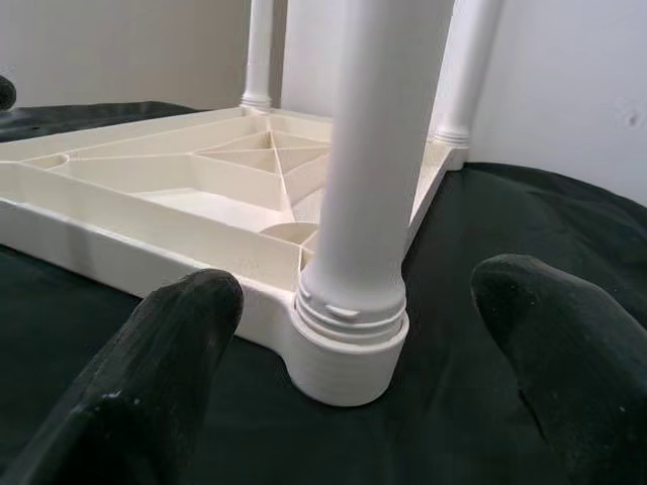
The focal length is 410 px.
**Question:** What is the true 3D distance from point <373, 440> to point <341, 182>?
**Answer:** 109 millimeters

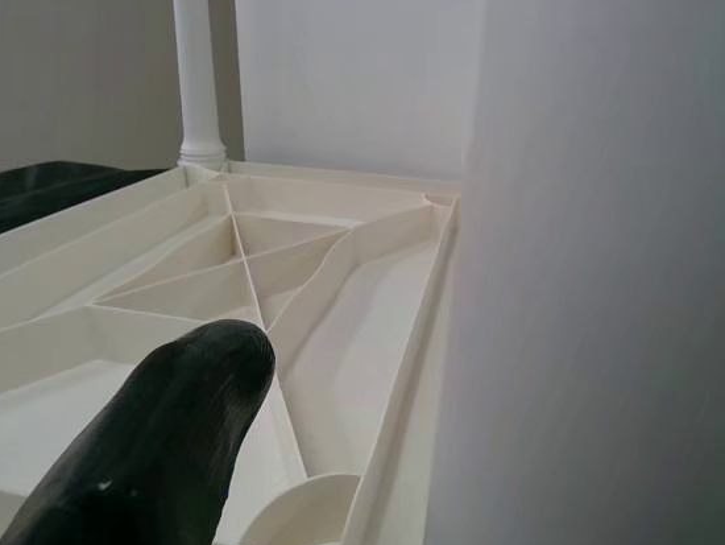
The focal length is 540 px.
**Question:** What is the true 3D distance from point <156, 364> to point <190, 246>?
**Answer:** 334 millimeters

